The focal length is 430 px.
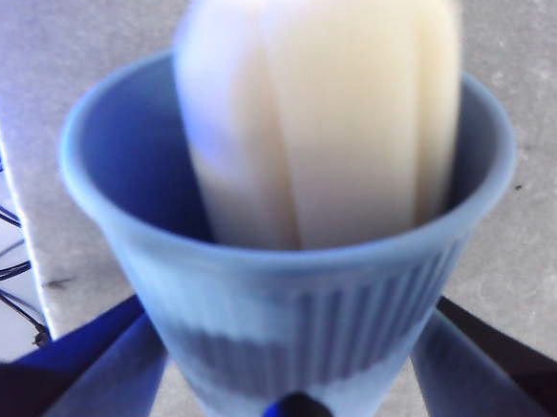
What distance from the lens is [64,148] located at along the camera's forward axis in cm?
7.1

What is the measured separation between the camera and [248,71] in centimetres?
9.9

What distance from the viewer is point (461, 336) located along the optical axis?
0.08 meters

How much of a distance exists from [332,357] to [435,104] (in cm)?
5.8

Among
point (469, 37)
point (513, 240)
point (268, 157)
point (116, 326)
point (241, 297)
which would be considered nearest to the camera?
point (241, 297)

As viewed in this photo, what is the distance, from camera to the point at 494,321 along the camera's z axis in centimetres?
30.4

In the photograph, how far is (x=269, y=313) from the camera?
63 millimetres

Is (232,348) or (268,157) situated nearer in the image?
(232,348)

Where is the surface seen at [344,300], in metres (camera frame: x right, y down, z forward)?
(0.009, 0.013, 0.061)

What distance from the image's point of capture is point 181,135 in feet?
0.35

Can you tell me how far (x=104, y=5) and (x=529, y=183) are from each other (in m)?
0.24

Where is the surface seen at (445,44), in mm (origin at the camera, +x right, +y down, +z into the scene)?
(74, -73, 188)

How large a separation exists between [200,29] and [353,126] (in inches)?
1.69

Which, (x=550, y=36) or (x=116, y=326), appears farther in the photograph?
(x=550, y=36)

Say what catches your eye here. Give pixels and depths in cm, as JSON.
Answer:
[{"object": "sponge", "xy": [322, 109], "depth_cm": 9.9}, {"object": "blue cup", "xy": [303, 329], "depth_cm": 6.6}]

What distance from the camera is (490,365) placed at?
0.228ft

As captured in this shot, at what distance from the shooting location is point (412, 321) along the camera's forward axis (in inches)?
2.95

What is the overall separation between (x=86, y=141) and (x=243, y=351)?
0.04 meters
